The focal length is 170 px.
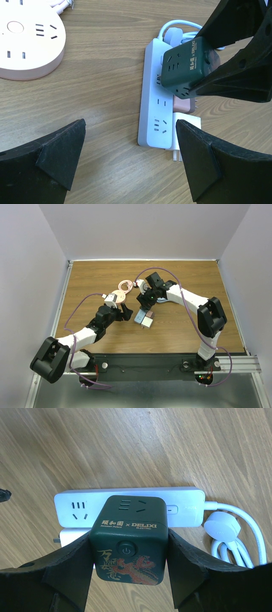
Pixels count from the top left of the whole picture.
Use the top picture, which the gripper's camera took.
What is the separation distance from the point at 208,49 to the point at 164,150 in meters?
0.157

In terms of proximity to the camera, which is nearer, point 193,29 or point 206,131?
point 206,131

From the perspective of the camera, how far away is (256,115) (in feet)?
1.348

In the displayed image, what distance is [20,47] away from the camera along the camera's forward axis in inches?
6.82

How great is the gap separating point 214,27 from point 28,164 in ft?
0.704

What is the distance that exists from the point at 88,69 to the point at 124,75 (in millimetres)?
56

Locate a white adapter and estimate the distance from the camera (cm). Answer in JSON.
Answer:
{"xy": [192, 119], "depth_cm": 26.2}

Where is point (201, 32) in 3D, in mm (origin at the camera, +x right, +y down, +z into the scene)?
(78, -88, 200)

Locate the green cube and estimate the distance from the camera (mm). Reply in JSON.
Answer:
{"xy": [189, 68], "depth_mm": 186}

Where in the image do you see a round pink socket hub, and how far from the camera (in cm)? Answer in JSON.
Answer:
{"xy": [25, 42], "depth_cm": 17.7}

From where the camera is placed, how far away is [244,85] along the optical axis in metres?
0.158

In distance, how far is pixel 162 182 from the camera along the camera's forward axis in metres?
0.245

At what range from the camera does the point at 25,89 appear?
191mm

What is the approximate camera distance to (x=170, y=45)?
28.4 centimetres

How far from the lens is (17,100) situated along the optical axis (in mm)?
185

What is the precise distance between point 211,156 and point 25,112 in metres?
0.194

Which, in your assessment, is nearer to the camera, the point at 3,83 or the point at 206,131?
the point at 3,83

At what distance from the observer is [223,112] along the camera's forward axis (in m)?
0.352

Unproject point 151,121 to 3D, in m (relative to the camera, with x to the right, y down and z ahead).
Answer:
(0.020, 0.024, 0.227)

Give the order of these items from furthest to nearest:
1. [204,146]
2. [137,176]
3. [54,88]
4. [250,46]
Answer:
[137,176], [54,88], [250,46], [204,146]
